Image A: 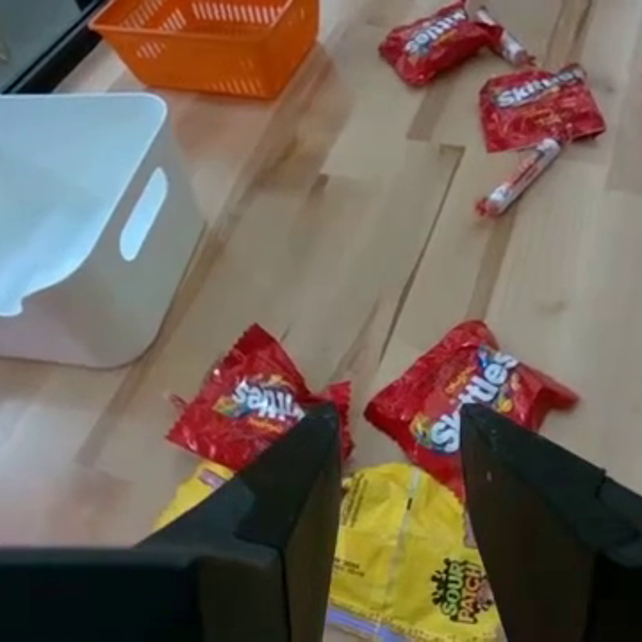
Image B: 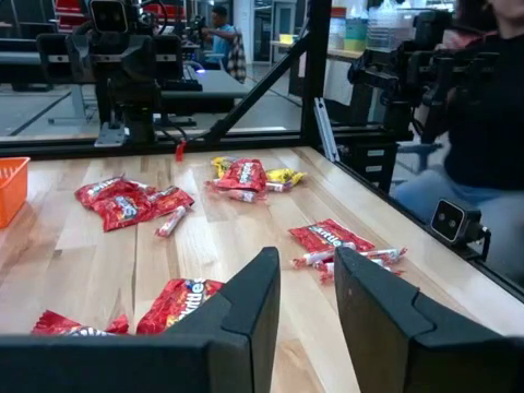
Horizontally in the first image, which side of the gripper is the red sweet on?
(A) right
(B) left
A

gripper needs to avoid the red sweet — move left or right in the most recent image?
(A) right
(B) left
A

